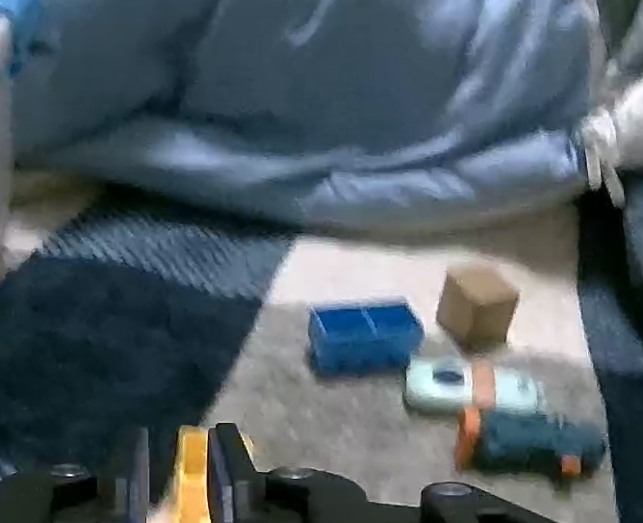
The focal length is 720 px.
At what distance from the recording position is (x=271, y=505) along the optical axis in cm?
10.2

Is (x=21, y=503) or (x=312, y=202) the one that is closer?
(x=21, y=503)

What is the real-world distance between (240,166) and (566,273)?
0.204 meters

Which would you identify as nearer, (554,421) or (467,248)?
(554,421)

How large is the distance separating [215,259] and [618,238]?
24.8cm

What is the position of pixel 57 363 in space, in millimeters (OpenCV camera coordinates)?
(-112, 44, 292)

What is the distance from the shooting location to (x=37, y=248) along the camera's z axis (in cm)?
37.8

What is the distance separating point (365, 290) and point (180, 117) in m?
0.153

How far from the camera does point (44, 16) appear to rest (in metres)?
0.358

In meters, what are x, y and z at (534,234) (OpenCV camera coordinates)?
(0.131, -0.016, 0.425)

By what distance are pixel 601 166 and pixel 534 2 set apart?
0.339 ft

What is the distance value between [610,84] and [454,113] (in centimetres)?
10.4

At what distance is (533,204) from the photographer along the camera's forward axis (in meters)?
0.408

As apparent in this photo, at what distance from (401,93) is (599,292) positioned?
16.4 cm

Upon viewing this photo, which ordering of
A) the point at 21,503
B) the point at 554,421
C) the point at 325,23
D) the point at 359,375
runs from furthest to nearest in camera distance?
the point at 325,23, the point at 359,375, the point at 554,421, the point at 21,503

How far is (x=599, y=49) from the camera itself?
0.405 metres

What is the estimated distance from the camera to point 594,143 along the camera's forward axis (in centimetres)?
39.6

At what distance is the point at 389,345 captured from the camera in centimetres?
32.1

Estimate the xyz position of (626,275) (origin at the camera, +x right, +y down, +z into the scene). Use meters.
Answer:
(0.187, 0.008, 0.411)

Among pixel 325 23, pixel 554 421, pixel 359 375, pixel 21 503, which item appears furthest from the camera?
pixel 325 23

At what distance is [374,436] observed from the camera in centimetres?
28.9

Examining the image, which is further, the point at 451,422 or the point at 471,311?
the point at 471,311

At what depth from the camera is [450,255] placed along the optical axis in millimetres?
418
